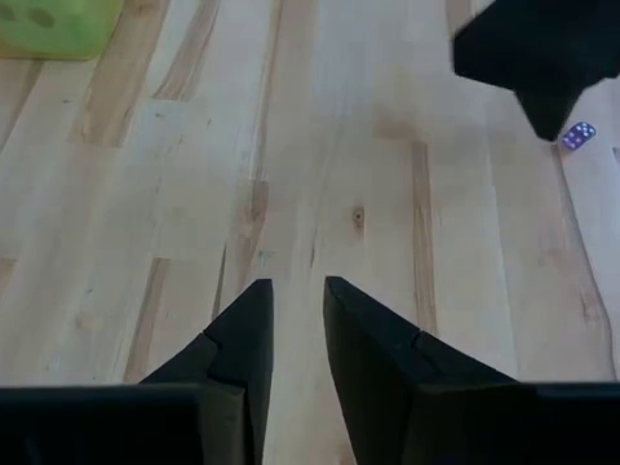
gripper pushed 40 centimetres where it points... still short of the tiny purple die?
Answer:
No
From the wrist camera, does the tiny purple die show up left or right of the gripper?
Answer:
Right
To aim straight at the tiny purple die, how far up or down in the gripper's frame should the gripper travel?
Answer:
1.7 centimetres up
